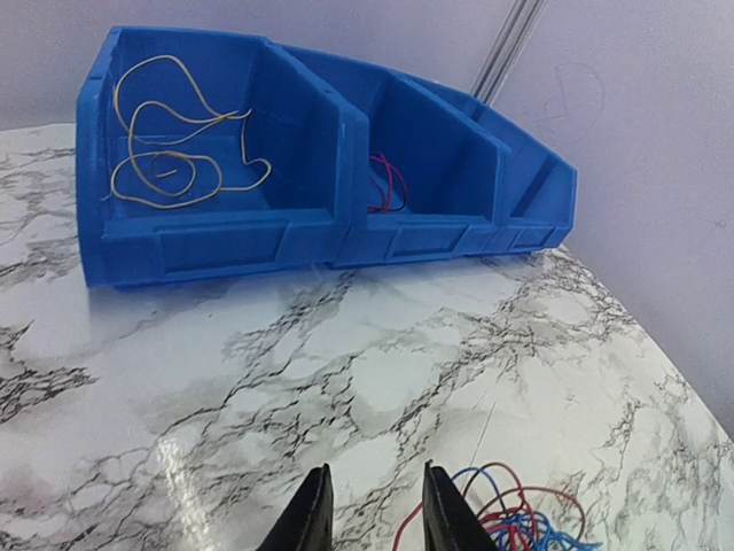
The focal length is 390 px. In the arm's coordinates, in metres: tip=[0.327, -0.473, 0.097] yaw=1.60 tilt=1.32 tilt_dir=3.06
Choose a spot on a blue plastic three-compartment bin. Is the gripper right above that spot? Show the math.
Blue plastic three-compartment bin: pixel (490, 192)
Where the gripper would land: (306, 539)
Gap right in the picture ~ 0.105 m
Gap up in the picture ~ 0.249 m
Picture right, in the arm's axes = (cos(yaw), sin(yaw)) = (cos(1.60), sin(1.60)) = (-0.029, 1.000)
Picture up, in the arm's axes = (-sin(yaw), cos(yaw)) = (-1.000, -0.029)
Move = gap right * picture right + gap up * picture up = 0.105 * (-0.029, 1.000) + 0.249 * (-1.000, -0.029) = (-0.252, 0.098) m
Goal = tip + move = (0.327, -0.473) + (-0.252, 0.098) = (0.075, -0.375) m
Distance to move = sqrt((-0.252)**2 + 0.098**2) = 0.270 m
Lined up (within 0.02 m)? 0.270 >= 0.02, so no
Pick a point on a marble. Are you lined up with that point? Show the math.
Marble: pixel (169, 413)
Where the gripper would land: (306, 539)
Gap right in the picture ~ -0.074 m
Gap up in the picture ~ 0.047 m
Picture right, in the arm's axes = (cos(yaw), sin(yaw)) = (cos(1.60), sin(1.60)) = (-0.029, 1.000)
Picture up, in the arm's axes = (-sin(yaw), cos(yaw)) = (-1.000, -0.029)
Move = gap right * picture right + gap up * picture up = -0.074 * (-0.029, 1.000) + 0.047 * (-1.000, -0.029) = (-0.045, -0.075) m
Goal = tip + move = (0.327, -0.473) + (-0.045, -0.075) = (0.282, -0.548) m
Distance to move = sqrt((-0.045)**2 + (-0.075)**2) = 0.087 m
Lined up (within 0.02 m)? 0.087 >= 0.02, so no
